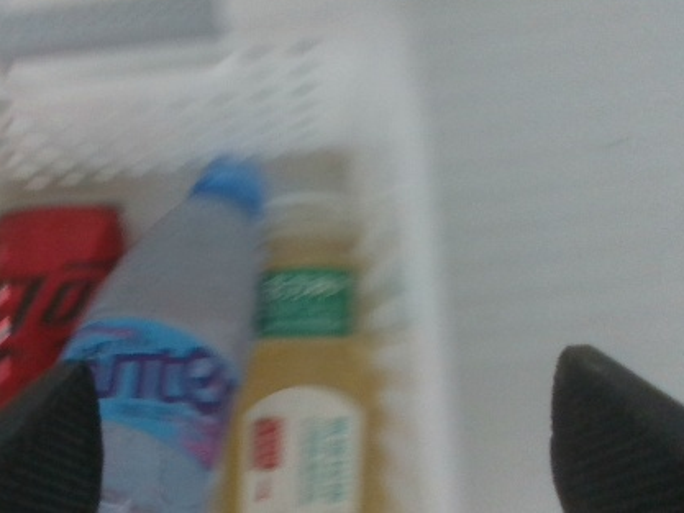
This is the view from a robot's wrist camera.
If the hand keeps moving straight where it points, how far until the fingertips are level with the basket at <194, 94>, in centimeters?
Still 15.6 centimeters.
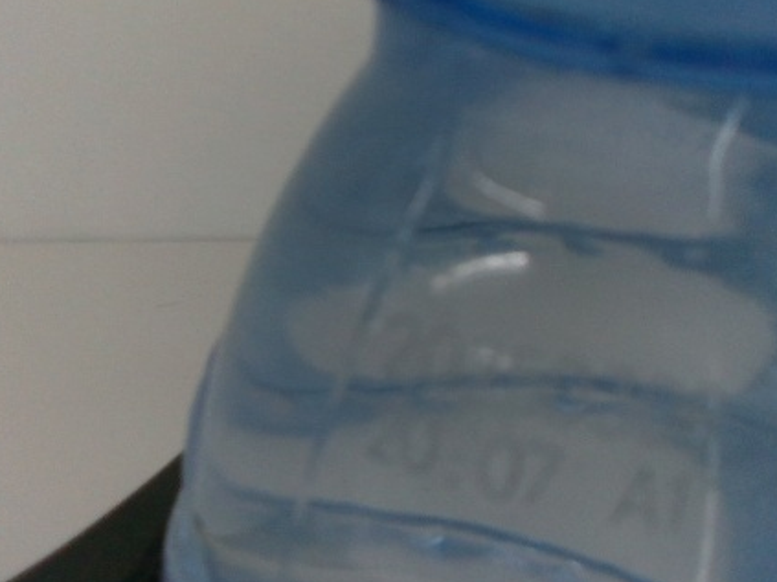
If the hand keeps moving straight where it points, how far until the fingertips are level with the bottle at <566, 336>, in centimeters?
Still 13.5 centimeters.
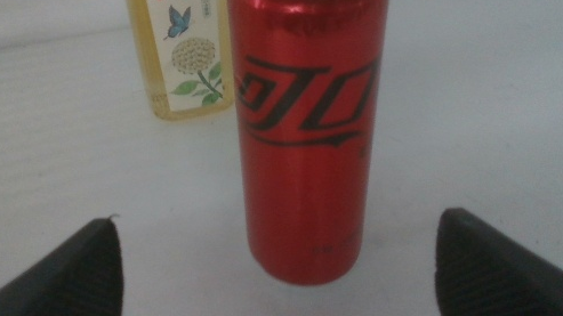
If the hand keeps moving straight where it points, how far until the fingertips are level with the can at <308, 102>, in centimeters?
Still 6.7 centimeters.
